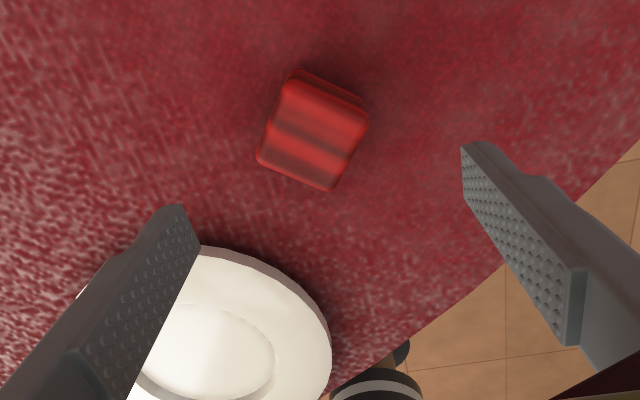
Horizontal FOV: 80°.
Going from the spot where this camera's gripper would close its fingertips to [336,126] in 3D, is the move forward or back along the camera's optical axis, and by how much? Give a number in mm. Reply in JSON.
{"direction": "forward", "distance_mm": 53}

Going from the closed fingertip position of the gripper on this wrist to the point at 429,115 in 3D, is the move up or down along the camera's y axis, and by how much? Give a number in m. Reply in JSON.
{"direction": "up", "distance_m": 0.055}

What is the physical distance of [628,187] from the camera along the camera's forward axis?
44.33 inches

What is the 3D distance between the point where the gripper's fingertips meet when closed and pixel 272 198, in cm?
13.6

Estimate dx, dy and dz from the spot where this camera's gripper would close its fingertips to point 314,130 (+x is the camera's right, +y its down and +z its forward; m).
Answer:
(-0.003, -0.037, 0.055)

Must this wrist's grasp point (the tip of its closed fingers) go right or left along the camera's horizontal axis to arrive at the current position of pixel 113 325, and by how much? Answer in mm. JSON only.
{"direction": "left", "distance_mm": 54}

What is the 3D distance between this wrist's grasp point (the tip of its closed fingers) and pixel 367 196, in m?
0.133

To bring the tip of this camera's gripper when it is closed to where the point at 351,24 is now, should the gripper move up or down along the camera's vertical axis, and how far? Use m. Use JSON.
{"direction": "up", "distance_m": 0.102}

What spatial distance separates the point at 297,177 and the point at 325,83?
0.190ft

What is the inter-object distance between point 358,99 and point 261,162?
0.226 ft

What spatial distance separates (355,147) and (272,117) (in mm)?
47

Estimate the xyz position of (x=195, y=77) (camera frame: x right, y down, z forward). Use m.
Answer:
(-0.077, -0.076, 0.238)

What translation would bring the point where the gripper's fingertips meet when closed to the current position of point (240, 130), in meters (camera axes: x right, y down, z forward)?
(-0.053, -0.046, 0.107)

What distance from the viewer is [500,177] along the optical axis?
109mm

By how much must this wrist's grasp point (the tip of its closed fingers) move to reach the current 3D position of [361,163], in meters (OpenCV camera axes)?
(0.028, -0.025, 0.117)

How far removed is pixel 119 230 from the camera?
293 millimetres

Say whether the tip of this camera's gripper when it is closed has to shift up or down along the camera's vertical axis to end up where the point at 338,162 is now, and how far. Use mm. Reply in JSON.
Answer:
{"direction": "up", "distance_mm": 21}

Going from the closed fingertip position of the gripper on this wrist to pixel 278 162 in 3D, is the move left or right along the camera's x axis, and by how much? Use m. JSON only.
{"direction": "left", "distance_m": 0.023}

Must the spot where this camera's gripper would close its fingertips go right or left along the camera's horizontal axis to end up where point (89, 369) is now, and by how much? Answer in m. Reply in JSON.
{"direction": "left", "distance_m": 0.054}

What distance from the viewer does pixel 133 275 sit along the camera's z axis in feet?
0.364
